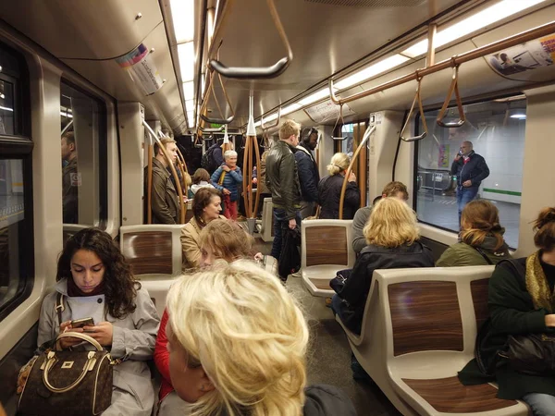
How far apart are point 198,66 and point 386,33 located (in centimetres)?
169

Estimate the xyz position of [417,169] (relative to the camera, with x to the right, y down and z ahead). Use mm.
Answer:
(1626, -445, 4797)

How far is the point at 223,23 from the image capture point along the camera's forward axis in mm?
1306

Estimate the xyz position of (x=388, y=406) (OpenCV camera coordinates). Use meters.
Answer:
(0.70, 1.25, 2.61)

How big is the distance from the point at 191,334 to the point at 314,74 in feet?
10.9

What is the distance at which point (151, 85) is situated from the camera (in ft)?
10.3

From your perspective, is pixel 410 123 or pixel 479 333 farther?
pixel 410 123

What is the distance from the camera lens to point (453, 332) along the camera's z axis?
2.21 meters

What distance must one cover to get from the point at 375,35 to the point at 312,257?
198 centimetres

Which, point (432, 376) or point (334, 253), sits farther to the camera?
point (334, 253)

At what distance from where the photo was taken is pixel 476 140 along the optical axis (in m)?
4.12

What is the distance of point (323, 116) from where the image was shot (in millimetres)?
6043

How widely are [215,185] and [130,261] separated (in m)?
3.03

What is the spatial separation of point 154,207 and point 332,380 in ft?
8.20

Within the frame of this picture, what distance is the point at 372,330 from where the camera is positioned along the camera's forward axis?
240cm

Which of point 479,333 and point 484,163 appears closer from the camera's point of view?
point 479,333

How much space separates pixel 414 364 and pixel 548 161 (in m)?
1.68

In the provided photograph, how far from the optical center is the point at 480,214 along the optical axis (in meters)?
2.51

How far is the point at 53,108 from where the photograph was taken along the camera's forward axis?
2.26 meters

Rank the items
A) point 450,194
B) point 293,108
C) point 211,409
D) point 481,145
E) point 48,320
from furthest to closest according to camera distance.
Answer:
1. point 293,108
2. point 450,194
3. point 481,145
4. point 48,320
5. point 211,409

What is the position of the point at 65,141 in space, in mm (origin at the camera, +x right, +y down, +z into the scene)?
(-1528, -476, 2975)

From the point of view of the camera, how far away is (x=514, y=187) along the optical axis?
387 cm

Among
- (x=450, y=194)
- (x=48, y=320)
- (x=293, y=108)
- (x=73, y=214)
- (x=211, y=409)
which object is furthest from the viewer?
(x=293, y=108)
